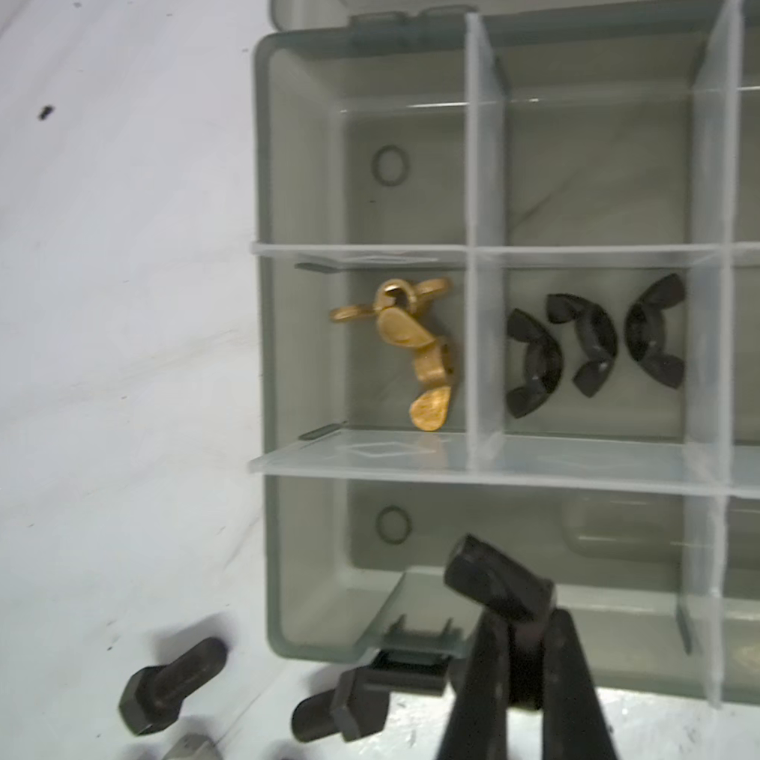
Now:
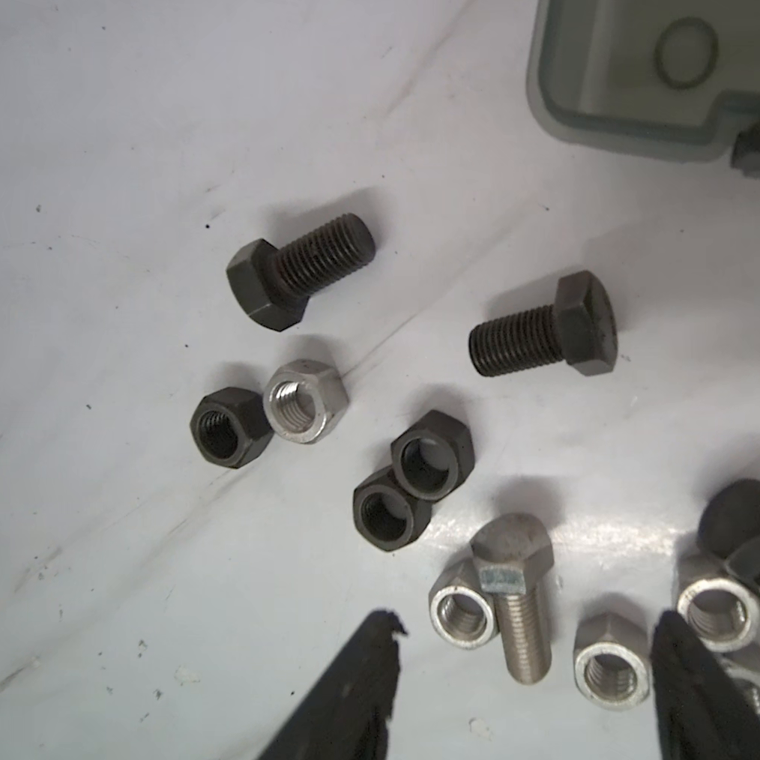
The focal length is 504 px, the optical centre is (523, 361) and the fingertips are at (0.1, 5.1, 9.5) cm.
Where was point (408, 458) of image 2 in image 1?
out of view
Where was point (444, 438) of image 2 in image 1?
out of view
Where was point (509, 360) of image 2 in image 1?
[314, 735]
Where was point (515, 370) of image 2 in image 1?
[319, 738]
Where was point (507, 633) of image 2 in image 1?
out of view
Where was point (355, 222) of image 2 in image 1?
[208, 647]
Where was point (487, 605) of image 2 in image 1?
out of view
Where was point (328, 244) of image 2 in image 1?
[188, 671]
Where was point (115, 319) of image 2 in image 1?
[40, 723]
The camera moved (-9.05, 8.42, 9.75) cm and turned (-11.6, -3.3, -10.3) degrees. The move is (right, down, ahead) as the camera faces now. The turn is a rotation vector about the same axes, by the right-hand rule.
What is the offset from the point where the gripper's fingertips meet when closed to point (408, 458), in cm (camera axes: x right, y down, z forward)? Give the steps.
In image 1: out of view, so can't triangulate
Depth by eye ~ 16.3 cm
Right of the camera ~ -3.7 cm
Down from the camera ~ 2.9 cm
From the fingertips = (right, down, depth) - fingertips = (-3.7, 2.9, 16.3) - (0.1, 5.1, 9.5) = (-3.8, -2.2, 6.8) cm
If I closed now, would that point be between the fingertips? no
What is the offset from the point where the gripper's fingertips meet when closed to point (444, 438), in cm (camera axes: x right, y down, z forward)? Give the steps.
In image 1: out of view, so can't triangulate
Depth by eye ~ 15.4 cm
Right of the camera ~ -2.4 cm
Down from the camera ~ 2.2 cm
From the fingertips = (right, down, depth) - fingertips = (-2.4, 2.2, 15.4) - (0.1, 5.1, 9.5) = (-2.5, -2.9, 5.9) cm
If I closed now, would that point be between the fingertips? no
